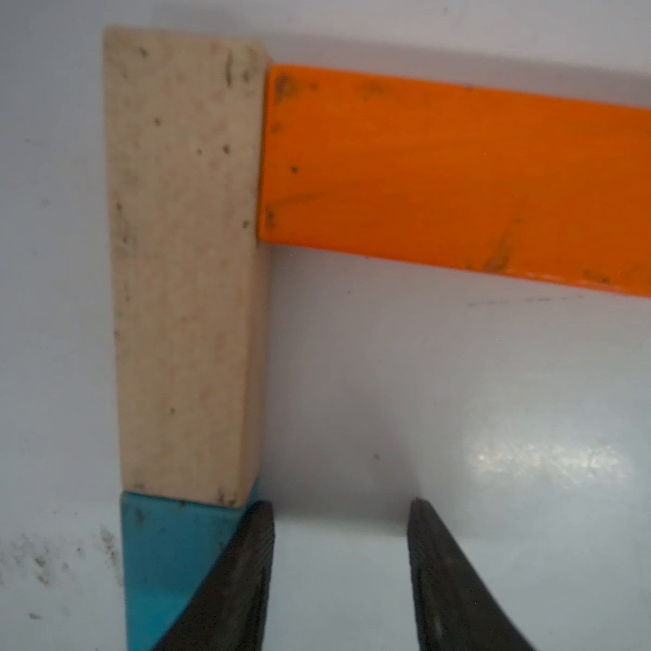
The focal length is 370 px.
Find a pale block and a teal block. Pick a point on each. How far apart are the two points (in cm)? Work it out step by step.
Pale block: pixel (184, 266), depth ~ 7.1 cm
Teal block: pixel (164, 557), depth ~ 8.8 cm
Gap across the image ~ 6.5 cm
Depth gap = 8.8 - 7.1 = 1.7 cm
Distance = sqrt(gap across the image**2 + depth gap**2) = sqrt(6.5**2 + 1.7**2) = 6.7 cm
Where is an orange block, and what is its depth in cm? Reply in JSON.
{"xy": [524, 186], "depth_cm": 6.4}
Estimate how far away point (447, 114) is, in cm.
6.2
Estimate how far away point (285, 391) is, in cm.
9.1
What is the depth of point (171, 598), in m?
0.091
